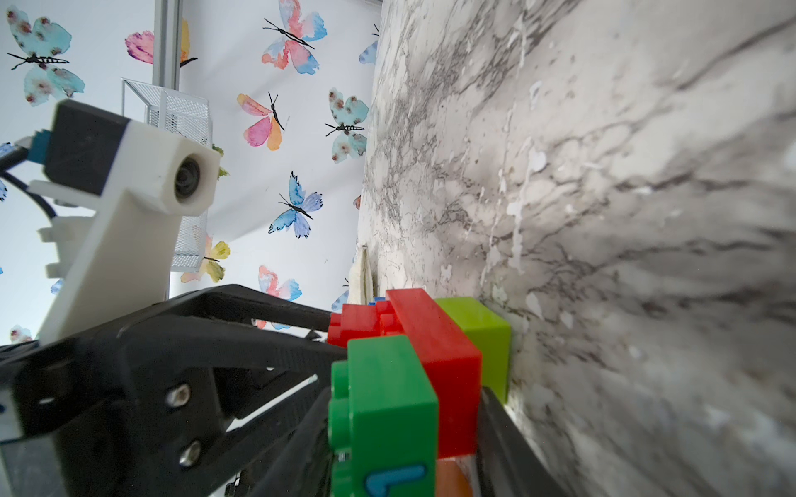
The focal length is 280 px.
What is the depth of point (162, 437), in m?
0.089
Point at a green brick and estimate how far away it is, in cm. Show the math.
Location: (382, 406)
Opposite edges: (329, 416), (438, 416)
Size in the image = 438 - 329 = 109 px
Actual size: about 2.4 cm
Distance = focal length * actual size / size in the image = 280 * 2.4 / 109 = 6.2 cm
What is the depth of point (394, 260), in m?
0.279
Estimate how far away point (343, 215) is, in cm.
68.1
